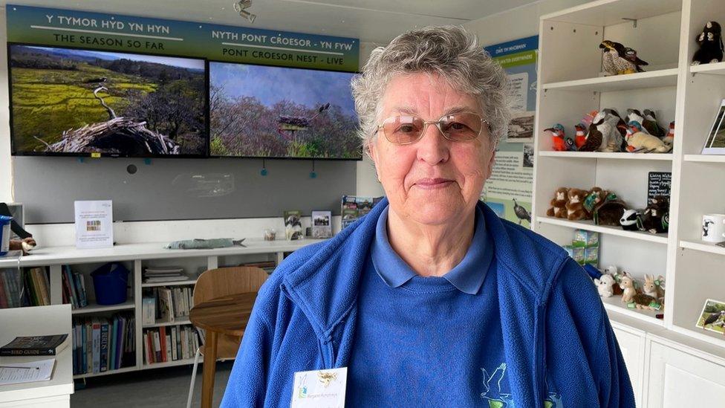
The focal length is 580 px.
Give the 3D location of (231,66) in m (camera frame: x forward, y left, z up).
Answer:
(4.35, 0.98, 1.03)

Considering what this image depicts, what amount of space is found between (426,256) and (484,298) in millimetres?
145

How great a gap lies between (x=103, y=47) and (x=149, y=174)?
3.12 feet

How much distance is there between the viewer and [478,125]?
3.75 feet

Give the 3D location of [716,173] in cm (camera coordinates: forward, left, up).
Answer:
(253, -154, 13)

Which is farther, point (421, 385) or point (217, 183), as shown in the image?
point (217, 183)

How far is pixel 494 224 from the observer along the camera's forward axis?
1285 millimetres

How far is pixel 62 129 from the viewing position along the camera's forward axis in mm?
3908

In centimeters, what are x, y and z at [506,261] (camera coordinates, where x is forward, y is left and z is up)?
(120, -30, -12)

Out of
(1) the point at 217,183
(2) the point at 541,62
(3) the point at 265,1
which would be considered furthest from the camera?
(1) the point at 217,183

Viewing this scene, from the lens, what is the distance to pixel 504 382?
1102 mm

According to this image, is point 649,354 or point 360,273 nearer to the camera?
point 360,273

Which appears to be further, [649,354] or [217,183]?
[217,183]

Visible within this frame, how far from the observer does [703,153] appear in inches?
96.8

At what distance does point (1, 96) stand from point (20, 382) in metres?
2.79

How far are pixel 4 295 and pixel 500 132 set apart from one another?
3.74 metres

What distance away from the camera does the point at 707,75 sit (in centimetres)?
246

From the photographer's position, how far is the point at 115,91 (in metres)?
4.02

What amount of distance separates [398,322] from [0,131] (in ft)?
12.8

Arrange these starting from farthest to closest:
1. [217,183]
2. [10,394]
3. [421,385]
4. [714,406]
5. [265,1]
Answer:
[217,183], [265,1], [714,406], [10,394], [421,385]

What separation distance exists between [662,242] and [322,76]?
2.90 meters

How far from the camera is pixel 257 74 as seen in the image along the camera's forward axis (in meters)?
4.43

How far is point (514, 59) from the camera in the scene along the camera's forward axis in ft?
13.6
